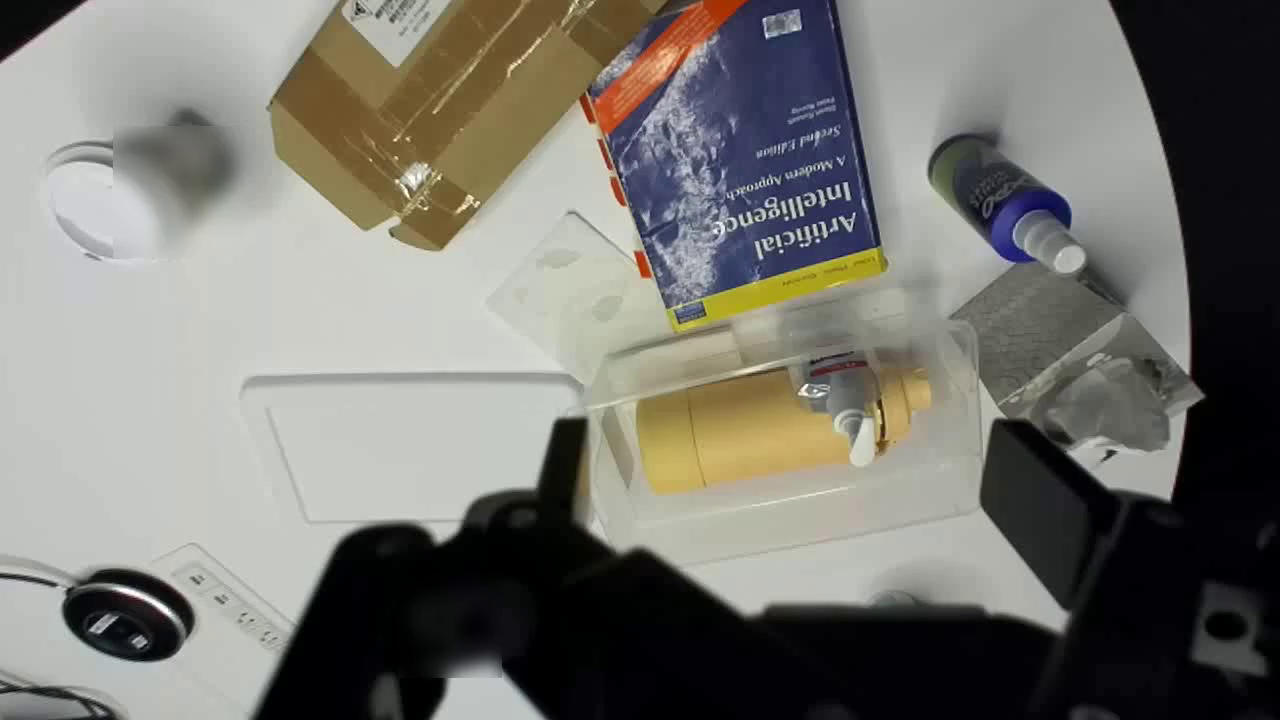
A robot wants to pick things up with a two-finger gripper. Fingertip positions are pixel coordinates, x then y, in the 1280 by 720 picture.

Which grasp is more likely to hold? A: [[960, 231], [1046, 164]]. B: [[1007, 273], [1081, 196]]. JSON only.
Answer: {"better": "B", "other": "misses"}

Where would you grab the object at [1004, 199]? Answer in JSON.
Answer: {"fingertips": [[994, 262], [1074, 192]]}

